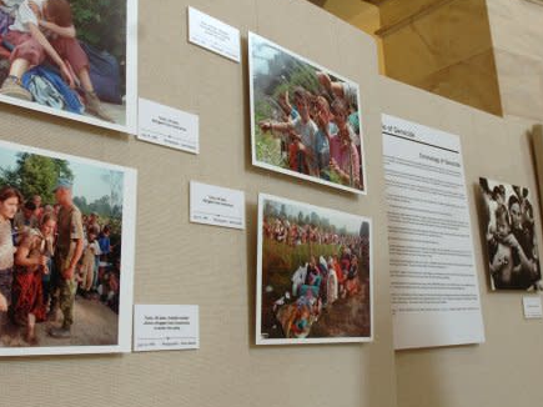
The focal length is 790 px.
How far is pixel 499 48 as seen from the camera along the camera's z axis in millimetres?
5436

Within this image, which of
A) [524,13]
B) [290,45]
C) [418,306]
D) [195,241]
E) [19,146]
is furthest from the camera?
[524,13]

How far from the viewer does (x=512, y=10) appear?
5.69m

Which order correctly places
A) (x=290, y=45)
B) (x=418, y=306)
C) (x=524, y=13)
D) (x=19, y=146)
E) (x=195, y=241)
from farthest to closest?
1. (x=524, y=13)
2. (x=418, y=306)
3. (x=290, y=45)
4. (x=195, y=241)
5. (x=19, y=146)

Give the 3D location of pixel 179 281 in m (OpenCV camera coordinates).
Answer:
(-0.25, 0.21, 2.21)

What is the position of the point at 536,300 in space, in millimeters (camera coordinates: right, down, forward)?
(1398, 511, 4142)

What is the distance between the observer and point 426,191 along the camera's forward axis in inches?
144

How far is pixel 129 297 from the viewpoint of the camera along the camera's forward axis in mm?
2049

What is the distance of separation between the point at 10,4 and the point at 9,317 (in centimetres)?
75

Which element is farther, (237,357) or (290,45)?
(290,45)

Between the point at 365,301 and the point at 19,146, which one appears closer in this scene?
the point at 19,146

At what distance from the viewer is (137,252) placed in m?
2.12

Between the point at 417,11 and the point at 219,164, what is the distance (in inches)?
158

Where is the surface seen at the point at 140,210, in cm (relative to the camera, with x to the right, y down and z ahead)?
(-35, 2, 215)

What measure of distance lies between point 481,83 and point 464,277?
2.13 m

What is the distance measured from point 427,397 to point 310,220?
1.19 meters

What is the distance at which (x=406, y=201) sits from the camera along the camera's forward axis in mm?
3535

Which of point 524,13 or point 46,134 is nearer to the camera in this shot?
point 46,134

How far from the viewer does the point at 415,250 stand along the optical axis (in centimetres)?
349

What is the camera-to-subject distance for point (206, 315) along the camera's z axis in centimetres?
227

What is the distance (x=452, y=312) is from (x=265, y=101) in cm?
155

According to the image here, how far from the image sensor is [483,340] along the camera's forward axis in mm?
3717

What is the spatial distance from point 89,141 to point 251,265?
67 centimetres
